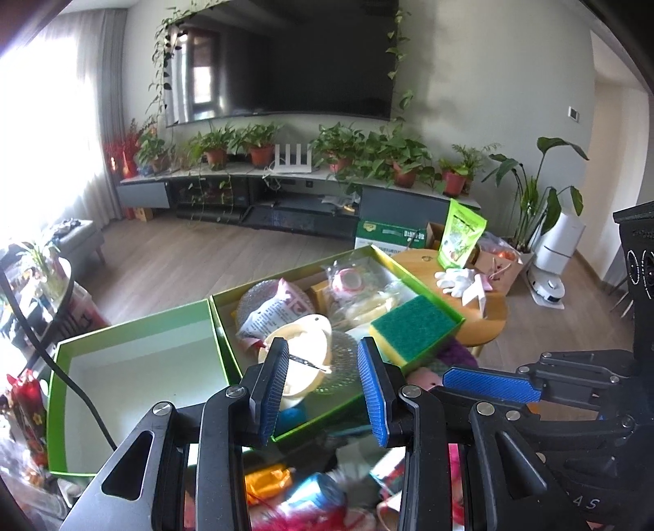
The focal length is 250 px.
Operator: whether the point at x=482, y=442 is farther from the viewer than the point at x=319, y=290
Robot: No.
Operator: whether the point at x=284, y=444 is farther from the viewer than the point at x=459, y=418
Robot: Yes.
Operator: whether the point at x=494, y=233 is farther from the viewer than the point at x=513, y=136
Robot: Yes.
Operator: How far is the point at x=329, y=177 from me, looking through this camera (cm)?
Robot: 131.1 cm.
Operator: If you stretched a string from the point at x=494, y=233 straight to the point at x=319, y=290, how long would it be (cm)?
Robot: 165.3 cm.
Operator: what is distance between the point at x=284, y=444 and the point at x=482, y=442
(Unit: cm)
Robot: 20.3 cm.
